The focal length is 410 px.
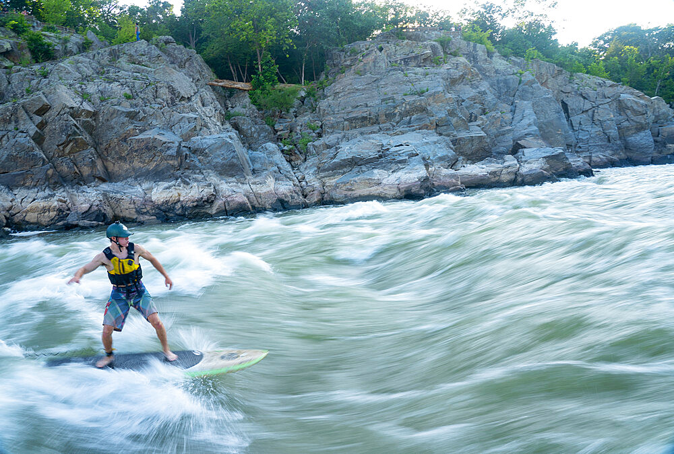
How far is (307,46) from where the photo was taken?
35.1 m

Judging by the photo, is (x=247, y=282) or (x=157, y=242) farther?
(x=157, y=242)

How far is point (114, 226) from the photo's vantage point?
4156 millimetres

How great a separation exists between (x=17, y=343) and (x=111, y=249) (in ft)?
7.88

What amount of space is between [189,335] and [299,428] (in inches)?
106

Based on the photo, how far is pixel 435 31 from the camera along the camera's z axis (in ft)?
115

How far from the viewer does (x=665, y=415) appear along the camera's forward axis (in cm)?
247

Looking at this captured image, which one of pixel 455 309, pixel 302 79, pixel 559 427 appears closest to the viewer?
pixel 559 427

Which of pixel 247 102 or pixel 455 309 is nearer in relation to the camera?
pixel 455 309

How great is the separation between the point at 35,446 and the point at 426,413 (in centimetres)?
293

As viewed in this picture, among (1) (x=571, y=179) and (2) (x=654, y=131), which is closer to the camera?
(1) (x=571, y=179)

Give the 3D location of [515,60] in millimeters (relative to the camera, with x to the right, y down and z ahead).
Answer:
(15862, -14727, 35969)

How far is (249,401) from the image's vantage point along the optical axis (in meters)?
3.79

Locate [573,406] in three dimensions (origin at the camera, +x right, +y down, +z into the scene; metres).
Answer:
(1.64, 1.24, 2.81)

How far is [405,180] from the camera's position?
2019cm

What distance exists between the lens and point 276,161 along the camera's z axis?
22406mm

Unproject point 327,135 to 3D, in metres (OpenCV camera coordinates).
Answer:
(-0.63, -5.95, 26.25)

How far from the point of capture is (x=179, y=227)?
16.0 meters

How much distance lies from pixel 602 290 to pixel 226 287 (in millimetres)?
5787

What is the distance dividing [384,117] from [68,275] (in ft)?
70.2

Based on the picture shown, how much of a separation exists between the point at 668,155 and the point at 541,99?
1230 cm

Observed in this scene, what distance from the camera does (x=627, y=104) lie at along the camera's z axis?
1352 inches

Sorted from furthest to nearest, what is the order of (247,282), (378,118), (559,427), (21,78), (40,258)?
(378,118), (21,78), (40,258), (247,282), (559,427)
